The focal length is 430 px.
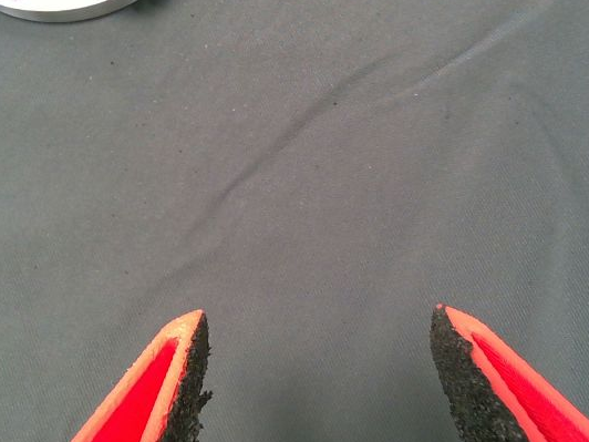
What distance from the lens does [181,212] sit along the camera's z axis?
0.166 meters

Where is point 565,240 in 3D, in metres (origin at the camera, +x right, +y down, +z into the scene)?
(0.102, 0.008, 0.163)

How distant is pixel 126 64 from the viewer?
0.583ft

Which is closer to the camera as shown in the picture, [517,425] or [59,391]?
[517,425]

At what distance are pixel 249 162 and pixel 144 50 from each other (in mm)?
68

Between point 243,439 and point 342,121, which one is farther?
point 342,121

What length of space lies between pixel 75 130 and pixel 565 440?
0.601 ft

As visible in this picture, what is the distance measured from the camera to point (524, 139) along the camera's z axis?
170mm

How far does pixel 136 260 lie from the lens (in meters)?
0.163

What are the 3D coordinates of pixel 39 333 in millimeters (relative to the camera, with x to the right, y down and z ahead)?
(-97, 43, 158)

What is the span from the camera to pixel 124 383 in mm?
70

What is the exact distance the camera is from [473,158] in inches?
6.65

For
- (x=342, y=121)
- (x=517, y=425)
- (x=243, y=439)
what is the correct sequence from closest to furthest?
(x=517, y=425) < (x=243, y=439) < (x=342, y=121)

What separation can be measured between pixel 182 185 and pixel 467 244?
0.113m

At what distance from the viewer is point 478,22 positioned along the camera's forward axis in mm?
179

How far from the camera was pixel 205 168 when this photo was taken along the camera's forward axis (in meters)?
0.169

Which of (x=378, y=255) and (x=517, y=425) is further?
(x=378, y=255)

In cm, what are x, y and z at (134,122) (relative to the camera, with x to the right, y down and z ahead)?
(-6.5, -4.0, 17.3)

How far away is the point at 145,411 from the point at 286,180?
0.366ft

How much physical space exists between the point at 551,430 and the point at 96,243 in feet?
0.507

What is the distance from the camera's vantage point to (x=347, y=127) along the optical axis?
0.564 ft

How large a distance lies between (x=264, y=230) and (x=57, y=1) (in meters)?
0.132

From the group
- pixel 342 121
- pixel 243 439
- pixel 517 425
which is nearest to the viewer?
pixel 517 425
